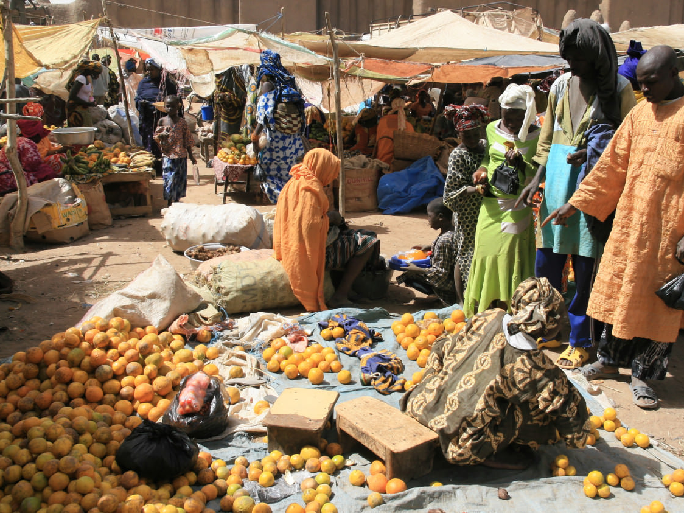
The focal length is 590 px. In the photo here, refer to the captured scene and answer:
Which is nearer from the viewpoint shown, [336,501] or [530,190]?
[336,501]

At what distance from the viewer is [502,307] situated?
480cm

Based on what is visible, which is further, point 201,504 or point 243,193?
point 243,193

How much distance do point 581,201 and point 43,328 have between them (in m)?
4.42

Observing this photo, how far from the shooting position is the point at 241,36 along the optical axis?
11.6 meters

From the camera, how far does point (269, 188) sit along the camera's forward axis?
9.20 m

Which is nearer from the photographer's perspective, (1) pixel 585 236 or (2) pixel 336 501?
(2) pixel 336 501

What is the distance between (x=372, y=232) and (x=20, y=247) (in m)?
4.71

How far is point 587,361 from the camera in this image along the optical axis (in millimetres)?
4479

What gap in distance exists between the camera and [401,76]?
10268 mm

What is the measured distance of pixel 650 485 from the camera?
301 cm

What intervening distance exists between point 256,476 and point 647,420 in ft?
8.12

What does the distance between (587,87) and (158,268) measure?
11.4ft

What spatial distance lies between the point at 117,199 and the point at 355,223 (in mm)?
3736

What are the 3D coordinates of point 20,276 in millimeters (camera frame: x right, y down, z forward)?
(-3467, 217, 6587)

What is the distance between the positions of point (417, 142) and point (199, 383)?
8.05m

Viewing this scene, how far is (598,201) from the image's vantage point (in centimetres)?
382

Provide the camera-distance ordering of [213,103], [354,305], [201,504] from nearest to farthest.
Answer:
1. [201,504]
2. [354,305]
3. [213,103]

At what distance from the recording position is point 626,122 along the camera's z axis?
3641 mm

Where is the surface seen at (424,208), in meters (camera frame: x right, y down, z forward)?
(1.43, -0.83, 10.18)

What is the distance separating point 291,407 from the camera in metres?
3.32

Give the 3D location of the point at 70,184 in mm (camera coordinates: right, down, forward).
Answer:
(-3625, -962, 8139)

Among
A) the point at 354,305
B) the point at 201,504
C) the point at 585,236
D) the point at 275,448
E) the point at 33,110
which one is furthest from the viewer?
the point at 33,110
